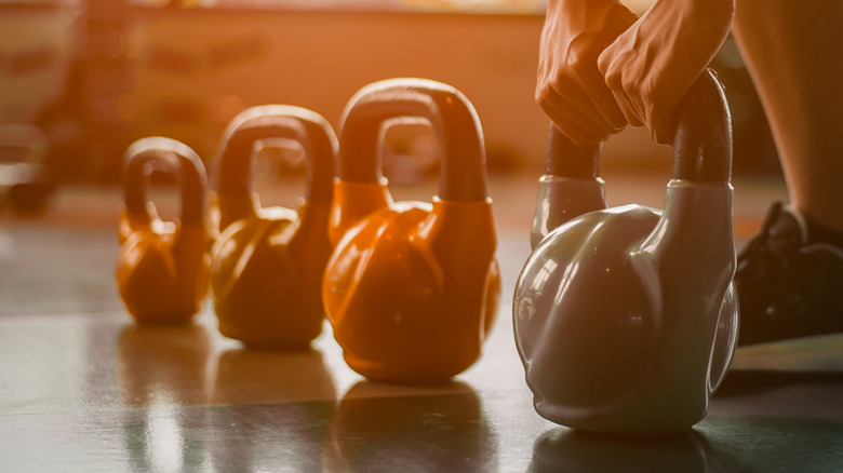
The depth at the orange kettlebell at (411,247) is 1.31 metres.
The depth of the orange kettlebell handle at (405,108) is 1.36 metres.
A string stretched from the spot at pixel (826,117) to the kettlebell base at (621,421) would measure 0.53 metres.
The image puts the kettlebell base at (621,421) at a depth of 1.12 metres.
